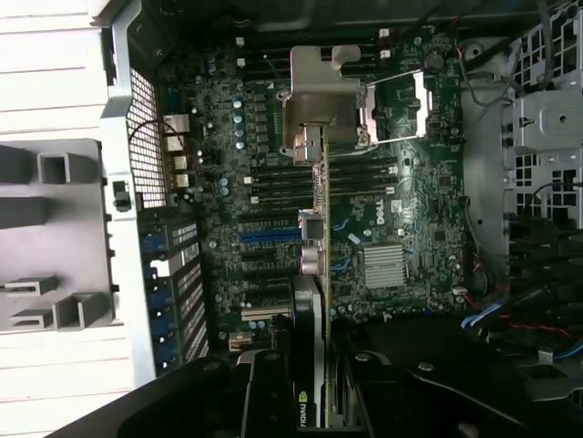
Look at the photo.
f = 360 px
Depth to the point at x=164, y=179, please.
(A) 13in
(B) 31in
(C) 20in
A
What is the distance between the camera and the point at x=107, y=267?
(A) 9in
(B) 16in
B
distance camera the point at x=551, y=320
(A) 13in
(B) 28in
A
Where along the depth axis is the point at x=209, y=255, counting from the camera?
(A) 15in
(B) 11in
A
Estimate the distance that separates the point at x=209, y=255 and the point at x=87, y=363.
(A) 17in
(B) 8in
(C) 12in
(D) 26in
B
